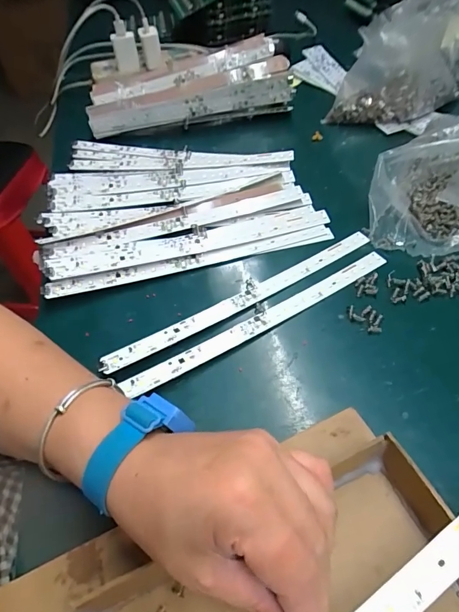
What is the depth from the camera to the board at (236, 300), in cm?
36.5
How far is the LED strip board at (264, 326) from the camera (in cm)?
34.9
